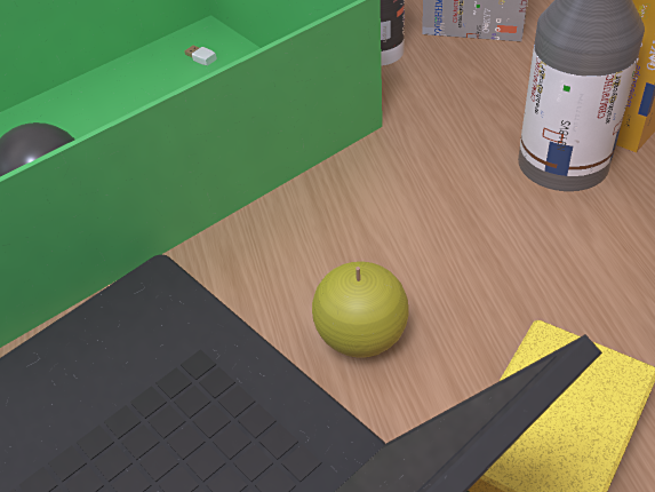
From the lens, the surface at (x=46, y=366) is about 492 mm away.
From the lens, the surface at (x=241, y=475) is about 432 mm away.
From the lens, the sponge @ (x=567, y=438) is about 417 mm away.
